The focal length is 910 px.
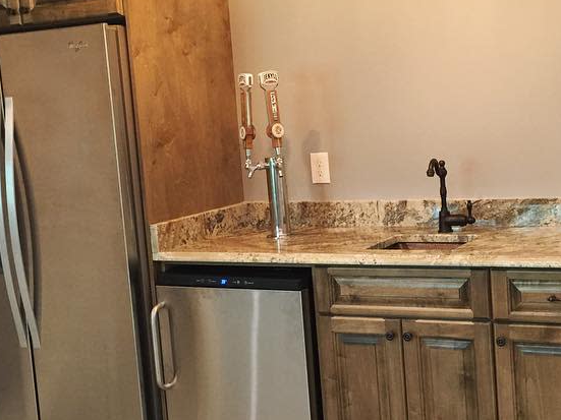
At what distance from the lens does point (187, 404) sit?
10.5 ft

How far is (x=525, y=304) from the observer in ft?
8.50

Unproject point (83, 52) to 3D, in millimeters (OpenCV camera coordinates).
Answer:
(-656, -529, 3127)

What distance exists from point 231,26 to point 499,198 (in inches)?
50.2

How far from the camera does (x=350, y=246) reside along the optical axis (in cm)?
301

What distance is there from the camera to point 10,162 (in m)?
3.30

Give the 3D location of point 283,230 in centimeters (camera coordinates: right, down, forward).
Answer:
(1, 8, 339)

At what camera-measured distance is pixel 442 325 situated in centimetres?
272

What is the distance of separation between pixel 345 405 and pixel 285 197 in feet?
2.73

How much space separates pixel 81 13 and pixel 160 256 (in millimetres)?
875

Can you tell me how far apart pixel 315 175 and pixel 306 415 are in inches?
39.4

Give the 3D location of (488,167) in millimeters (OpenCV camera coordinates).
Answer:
(740, -153, 3221)

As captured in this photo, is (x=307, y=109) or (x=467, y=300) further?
(x=307, y=109)

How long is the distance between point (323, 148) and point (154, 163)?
26.6 inches

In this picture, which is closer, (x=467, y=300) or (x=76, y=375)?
(x=467, y=300)

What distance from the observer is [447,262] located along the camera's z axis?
8.67 ft

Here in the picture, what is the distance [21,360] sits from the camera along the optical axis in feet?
11.4

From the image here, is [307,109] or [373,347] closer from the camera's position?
[373,347]

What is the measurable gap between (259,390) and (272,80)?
1.13 meters

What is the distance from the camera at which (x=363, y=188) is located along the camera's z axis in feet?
11.4

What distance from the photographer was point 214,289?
10.2 feet
